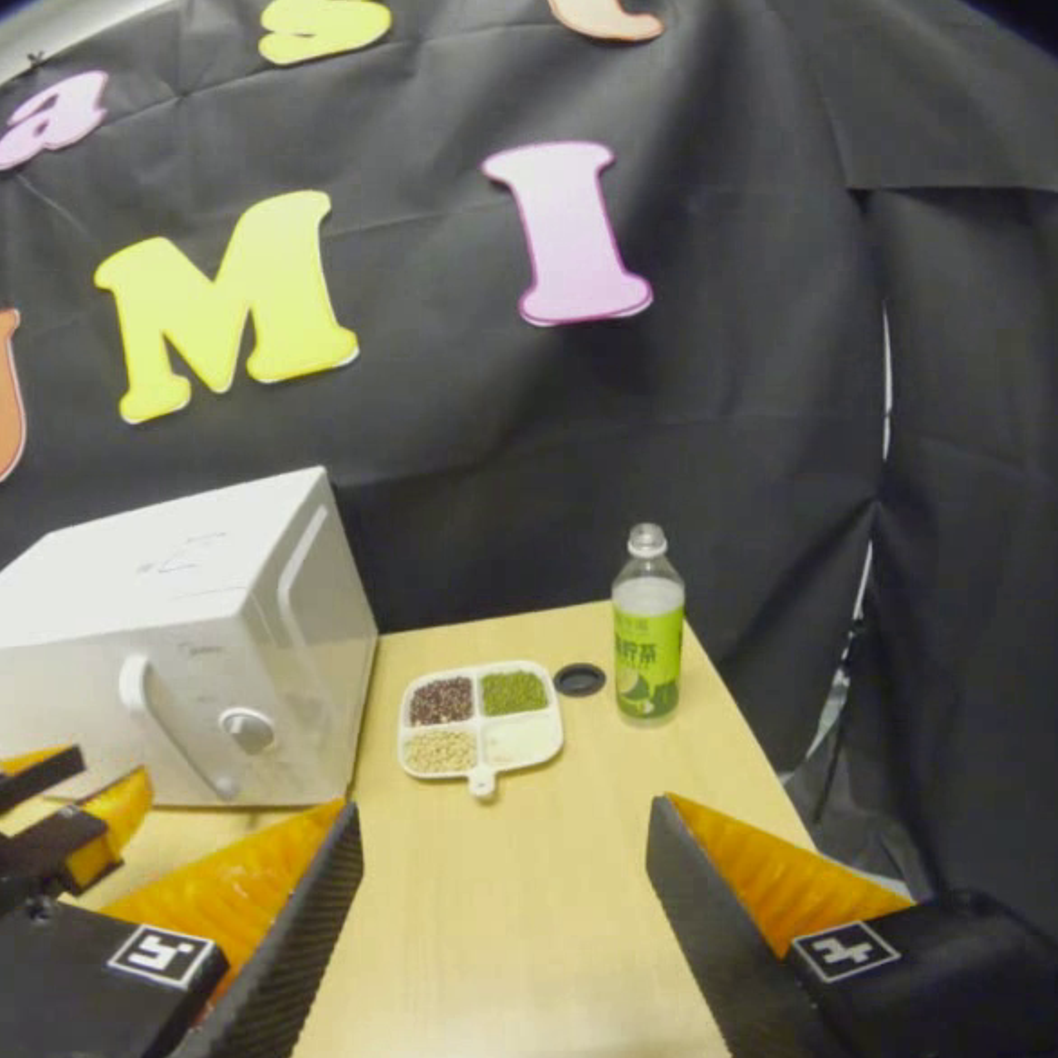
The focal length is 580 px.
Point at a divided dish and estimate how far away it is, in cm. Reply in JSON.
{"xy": [479, 721], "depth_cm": 56.1}
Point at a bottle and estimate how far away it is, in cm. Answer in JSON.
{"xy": [652, 649], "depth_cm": 47.0}
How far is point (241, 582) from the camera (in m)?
0.394
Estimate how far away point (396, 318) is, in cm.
65.0
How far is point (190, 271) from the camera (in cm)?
59.6
